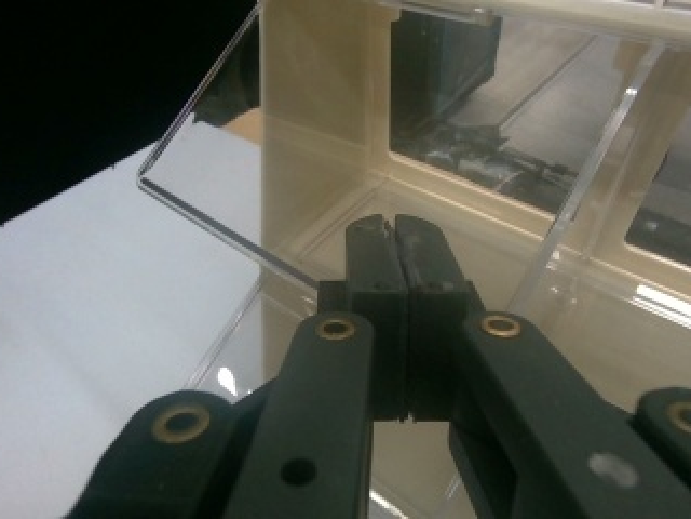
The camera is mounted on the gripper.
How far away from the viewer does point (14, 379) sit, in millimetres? 350 millimetres
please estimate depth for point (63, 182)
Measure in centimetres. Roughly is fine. 56 centimetres
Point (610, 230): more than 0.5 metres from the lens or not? No
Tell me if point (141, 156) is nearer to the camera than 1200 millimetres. Yes
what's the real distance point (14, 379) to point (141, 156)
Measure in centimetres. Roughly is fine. 30 centimetres
